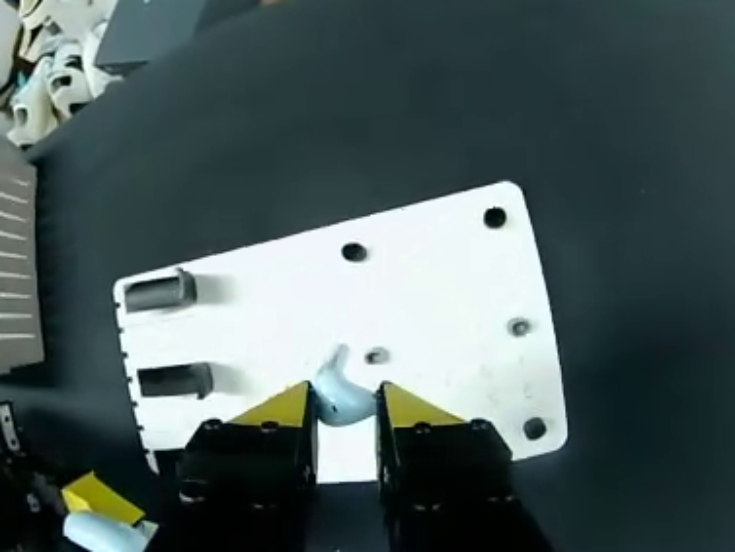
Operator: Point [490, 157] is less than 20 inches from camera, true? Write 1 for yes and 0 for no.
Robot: 1
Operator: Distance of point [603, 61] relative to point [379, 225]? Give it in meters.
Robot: Roughly 0.183 meters.
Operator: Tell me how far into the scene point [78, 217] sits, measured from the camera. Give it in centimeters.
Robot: Looks like 30.8 centimeters.
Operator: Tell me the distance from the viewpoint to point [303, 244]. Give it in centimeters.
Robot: Maybe 24.3 centimeters.
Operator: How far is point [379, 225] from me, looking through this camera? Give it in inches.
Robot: 9.2 inches.
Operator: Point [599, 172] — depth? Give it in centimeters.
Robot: Its depth is about 21.0 centimeters.
